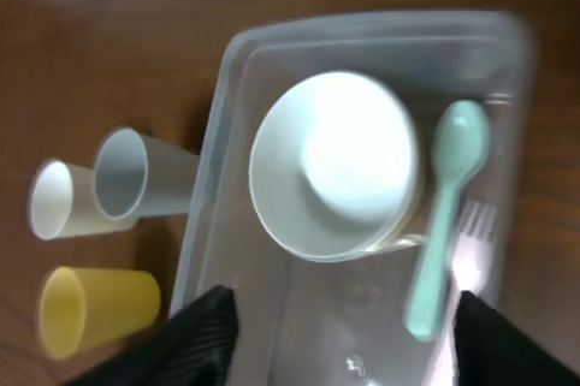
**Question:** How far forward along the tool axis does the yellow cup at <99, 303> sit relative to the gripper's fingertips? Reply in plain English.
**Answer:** 18.7 centimetres ahead.

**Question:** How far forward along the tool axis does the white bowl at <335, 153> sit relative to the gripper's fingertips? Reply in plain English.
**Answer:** 19.5 centimetres ahead.

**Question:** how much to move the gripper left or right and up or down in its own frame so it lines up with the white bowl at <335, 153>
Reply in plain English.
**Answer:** Move the gripper 0.5 centimetres left and 3.1 centimetres down.

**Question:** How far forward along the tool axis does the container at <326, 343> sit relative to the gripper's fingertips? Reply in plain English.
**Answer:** 15.0 centimetres ahead.

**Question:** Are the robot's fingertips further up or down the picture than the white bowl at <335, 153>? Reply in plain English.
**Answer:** In the picture, the robot's fingertips appear further down.

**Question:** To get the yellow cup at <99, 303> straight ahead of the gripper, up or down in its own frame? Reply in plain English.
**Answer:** Move the gripper down.

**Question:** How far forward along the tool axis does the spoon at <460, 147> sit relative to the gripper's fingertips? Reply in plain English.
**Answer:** 16.8 centimetres ahead.

